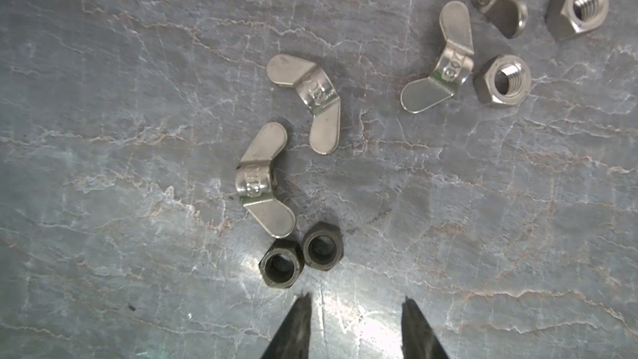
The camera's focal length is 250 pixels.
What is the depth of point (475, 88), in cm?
14.1
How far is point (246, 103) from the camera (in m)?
0.136
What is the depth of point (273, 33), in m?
0.134
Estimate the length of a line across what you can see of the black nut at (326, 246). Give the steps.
True span ≈ 2.1 cm
Endpoints: (301, 246), (343, 246)
Span in the image = 343 − 301 = 42 px
